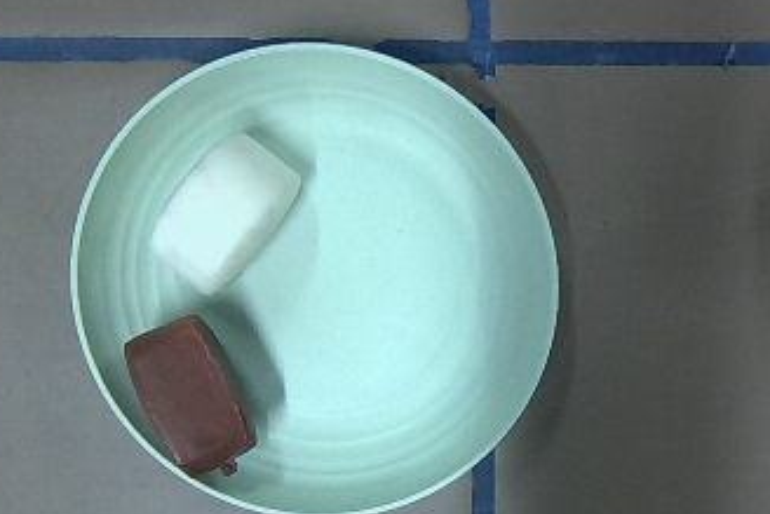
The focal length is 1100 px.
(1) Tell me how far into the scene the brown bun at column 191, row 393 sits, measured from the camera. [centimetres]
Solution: roughly 45.5 centimetres
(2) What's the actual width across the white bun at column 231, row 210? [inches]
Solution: roughly 1.6 inches
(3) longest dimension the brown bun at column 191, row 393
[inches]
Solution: roughly 2.6 inches
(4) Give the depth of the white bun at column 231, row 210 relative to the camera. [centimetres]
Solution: roughly 45.3 centimetres
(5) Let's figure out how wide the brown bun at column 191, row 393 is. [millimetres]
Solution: roughly 40 millimetres
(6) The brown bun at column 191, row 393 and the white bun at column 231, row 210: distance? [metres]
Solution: roughly 0.078 metres
